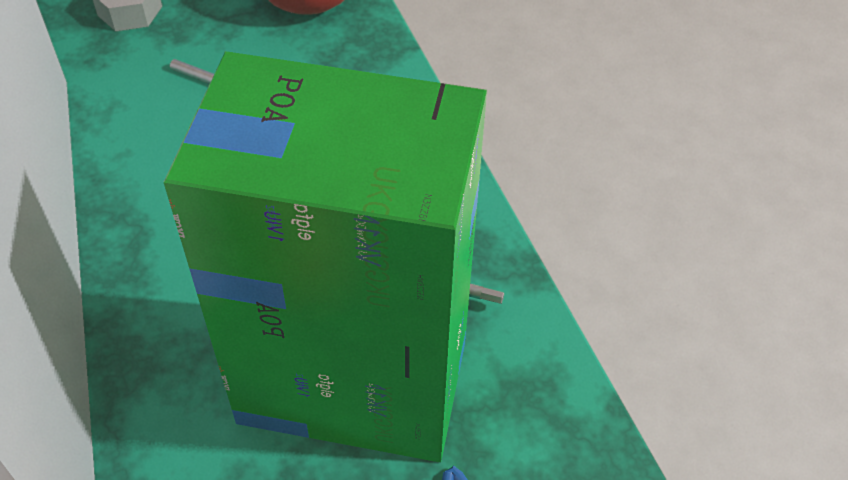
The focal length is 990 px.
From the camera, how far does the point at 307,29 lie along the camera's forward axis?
1.883 feet

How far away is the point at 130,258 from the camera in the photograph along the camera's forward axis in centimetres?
47.3

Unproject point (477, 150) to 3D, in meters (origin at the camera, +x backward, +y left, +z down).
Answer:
(-0.322, -0.017, -0.029)

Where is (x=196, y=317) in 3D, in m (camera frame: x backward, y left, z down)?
(-0.454, 0.104, 0.035)

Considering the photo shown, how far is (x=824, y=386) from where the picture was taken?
1.49m

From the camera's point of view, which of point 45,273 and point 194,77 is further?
point 194,77

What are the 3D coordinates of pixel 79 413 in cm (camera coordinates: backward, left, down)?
(-40.2, 14.0, 7.0)

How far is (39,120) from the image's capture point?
445 mm

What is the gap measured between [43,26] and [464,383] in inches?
11.13

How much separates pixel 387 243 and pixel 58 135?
0.845 ft

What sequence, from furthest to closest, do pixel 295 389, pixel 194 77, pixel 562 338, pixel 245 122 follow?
pixel 194 77 → pixel 562 338 → pixel 295 389 → pixel 245 122

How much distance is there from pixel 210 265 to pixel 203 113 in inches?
1.98

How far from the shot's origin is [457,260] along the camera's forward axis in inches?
12.35

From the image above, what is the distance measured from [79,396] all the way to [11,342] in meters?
0.10

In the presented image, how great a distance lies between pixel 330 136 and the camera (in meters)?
0.31

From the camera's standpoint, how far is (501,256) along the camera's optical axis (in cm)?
47.7

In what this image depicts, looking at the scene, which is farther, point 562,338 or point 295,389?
point 562,338

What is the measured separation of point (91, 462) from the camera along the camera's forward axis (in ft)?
1.33

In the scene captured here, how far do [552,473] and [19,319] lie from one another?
8.48 inches

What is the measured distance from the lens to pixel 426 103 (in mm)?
316

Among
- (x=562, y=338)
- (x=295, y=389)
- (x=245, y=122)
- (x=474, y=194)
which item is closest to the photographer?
(x=245, y=122)

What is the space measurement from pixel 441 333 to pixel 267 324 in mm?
64

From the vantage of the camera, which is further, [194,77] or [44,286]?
[194,77]
